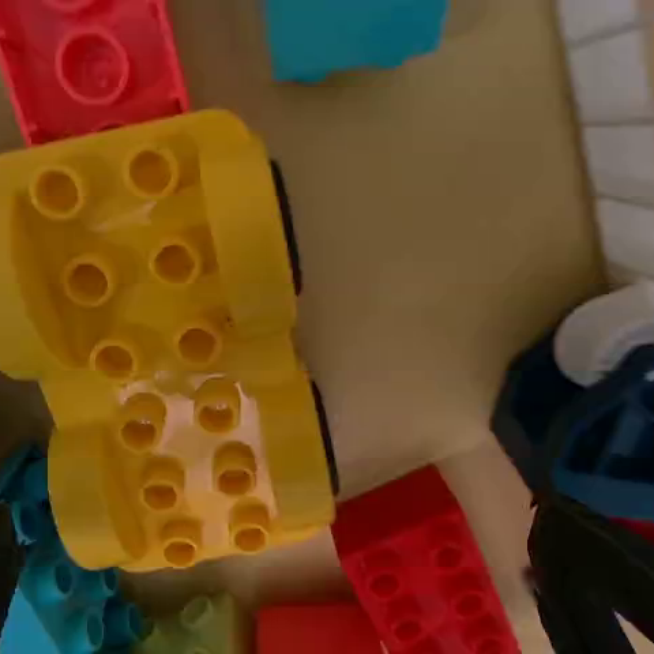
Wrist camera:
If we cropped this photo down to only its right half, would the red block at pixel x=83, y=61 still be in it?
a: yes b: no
b
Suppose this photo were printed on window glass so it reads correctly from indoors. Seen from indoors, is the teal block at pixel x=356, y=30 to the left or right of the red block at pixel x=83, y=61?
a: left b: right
b
